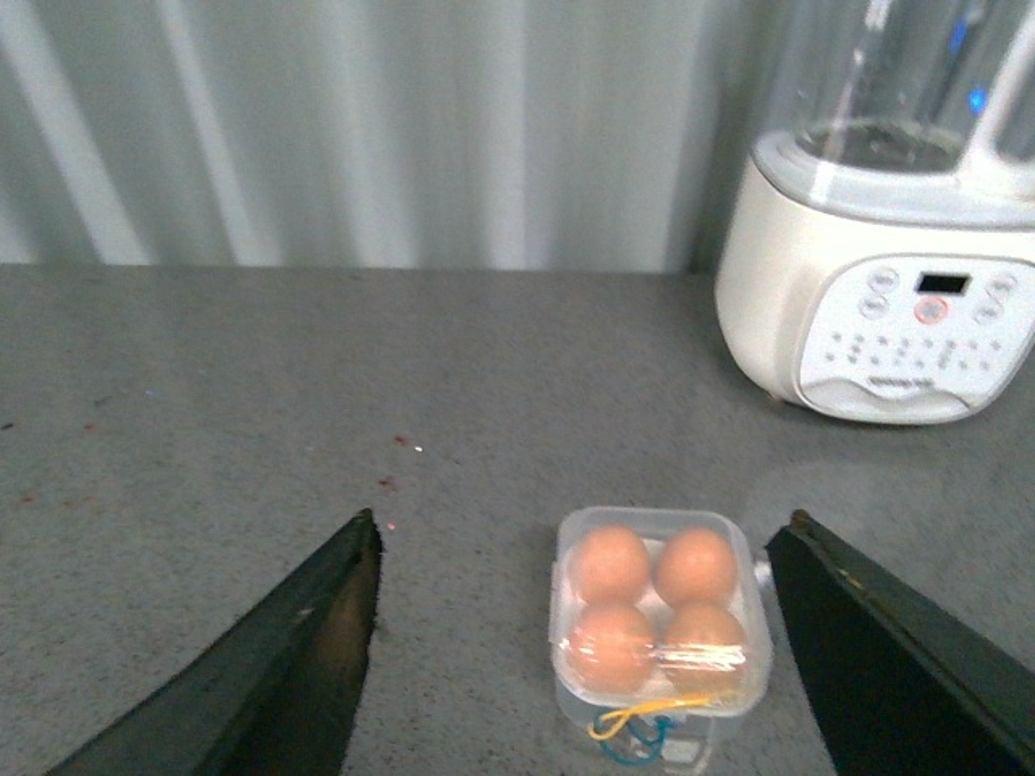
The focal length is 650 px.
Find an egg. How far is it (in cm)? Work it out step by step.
Pixel: (612, 634)
Edge pixels: (610, 603), (610, 692)
Size in pixels = 692 − 603 = 89 px
Actual size ≈ 3.9 cm
Distance = focal length × actual size / size in pixels = 650 × 3.9 / 89 = 28.5 cm
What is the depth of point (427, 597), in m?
0.379
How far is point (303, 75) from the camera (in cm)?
61.6
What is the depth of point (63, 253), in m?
0.728
